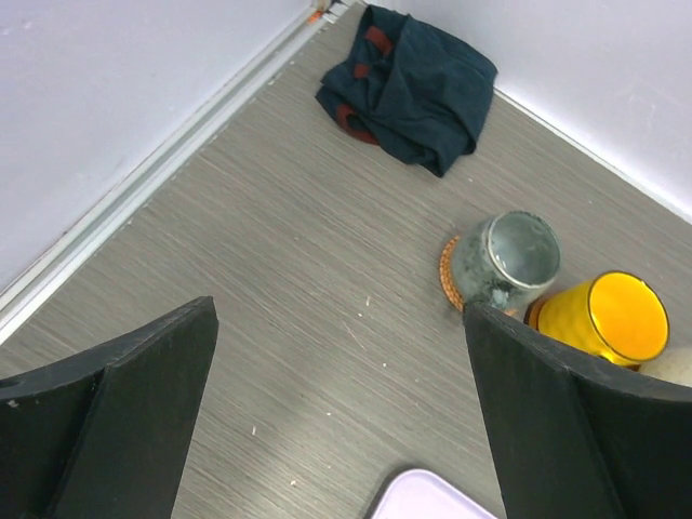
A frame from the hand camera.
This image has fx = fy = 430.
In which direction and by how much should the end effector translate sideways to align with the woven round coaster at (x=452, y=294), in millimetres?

Estimate: 116 mm to the right.

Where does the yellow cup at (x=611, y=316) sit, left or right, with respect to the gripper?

Right.

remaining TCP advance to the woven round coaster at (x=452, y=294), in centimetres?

I'd say 18.1 cm.

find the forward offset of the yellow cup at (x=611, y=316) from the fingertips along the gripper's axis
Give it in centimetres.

About 15.1 cm along the axis.

